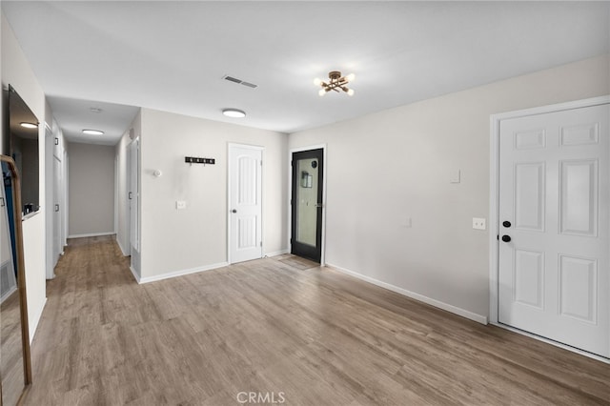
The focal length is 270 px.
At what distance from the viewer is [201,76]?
8.92 feet

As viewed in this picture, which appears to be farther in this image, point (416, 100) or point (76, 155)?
point (76, 155)

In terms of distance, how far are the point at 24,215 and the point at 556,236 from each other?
4.46 m

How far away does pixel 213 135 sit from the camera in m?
4.56

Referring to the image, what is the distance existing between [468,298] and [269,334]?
7.16 ft

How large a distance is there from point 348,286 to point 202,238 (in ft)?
8.12

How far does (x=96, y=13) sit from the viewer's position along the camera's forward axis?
5.72ft

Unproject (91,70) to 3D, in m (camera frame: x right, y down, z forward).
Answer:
(-2.05, -1.27, 2.59)

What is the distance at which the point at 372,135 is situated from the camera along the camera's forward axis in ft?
12.9

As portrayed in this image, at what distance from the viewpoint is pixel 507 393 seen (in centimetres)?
187

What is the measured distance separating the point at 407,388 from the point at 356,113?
334cm

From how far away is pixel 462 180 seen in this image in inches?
118

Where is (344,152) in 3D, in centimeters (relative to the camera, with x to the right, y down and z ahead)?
(64, -83, 438)

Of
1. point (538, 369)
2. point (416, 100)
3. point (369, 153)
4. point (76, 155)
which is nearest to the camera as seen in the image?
point (538, 369)

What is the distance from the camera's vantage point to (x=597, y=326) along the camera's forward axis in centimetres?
226

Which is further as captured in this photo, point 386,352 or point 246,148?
point 246,148

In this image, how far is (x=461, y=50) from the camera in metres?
2.15

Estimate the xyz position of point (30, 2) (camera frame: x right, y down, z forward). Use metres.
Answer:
(-1.69, -1.24, 1.66)

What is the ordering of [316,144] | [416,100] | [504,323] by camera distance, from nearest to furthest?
[504,323]
[416,100]
[316,144]

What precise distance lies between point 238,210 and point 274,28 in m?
3.49

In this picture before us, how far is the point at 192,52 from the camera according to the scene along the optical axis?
87.7 inches

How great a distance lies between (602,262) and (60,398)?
417 centimetres

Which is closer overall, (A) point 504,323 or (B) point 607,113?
(B) point 607,113
